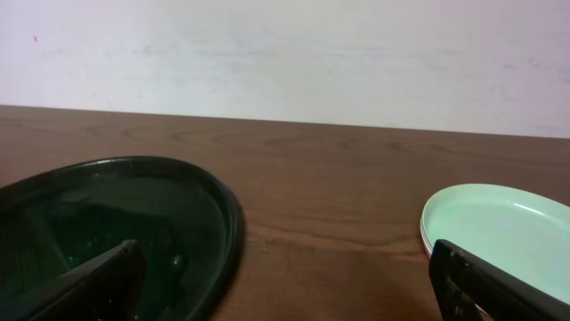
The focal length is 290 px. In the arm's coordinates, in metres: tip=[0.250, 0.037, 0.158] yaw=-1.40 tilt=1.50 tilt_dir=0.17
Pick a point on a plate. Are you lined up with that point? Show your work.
Plate: at (503, 222)
Spot straight below the gripper: below the picture
Gap right in the picture ≈ 0.261 m
Gap up in the picture ≈ 0.202 m
Picture right, in the arm's axes = (cos(yaw), sin(yaw)) = (cos(-1.40), sin(-1.40)) = (0.170, -0.985)
Picture up, in the arm's axes = (-sin(yaw), cos(yaw)) = (0.985, 0.170)
Move = gap right × picture right + gap up × picture up = 0.261 × (0.170, -0.985) + 0.202 × (0.985, 0.170) = (0.243, -0.223) m
New position = tip + move = (0.250, 0.037) + (0.243, -0.223) = (0.493, -0.186) m
Length of the move = √(0.243² + (-0.223)²) = 0.330 m
Lined up (within 0.02 m)? 0.330 ≥ 0.02, so no
